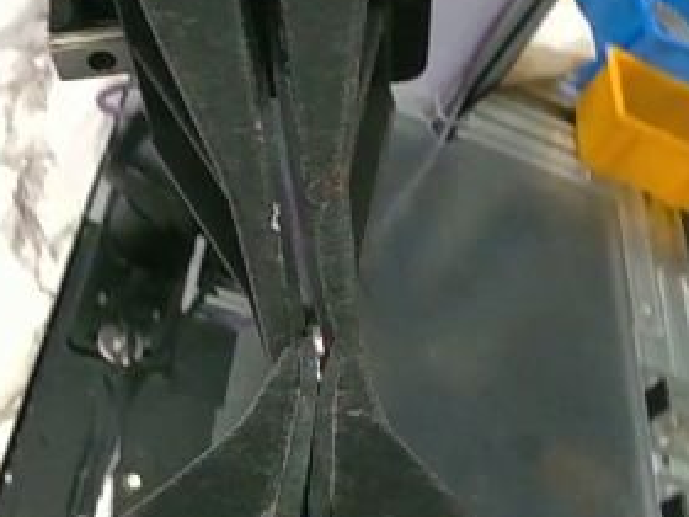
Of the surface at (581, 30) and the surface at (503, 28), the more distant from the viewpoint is the surface at (581, 30).
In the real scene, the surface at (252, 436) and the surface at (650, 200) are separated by 100 cm, point to point.
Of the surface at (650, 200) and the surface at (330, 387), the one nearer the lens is the surface at (330, 387).
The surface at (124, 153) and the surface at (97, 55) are 42 cm apart.
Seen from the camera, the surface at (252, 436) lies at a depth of 11 cm.
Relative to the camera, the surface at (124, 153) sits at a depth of 61 cm.
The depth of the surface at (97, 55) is 20 cm.
